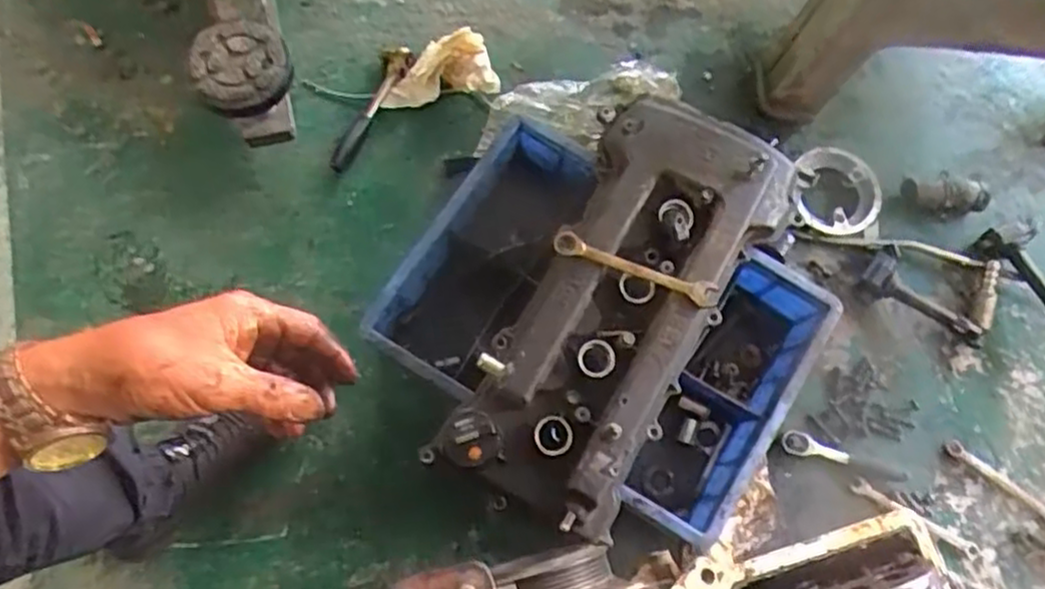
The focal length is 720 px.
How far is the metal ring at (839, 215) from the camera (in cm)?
93.6
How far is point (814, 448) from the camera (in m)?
0.85
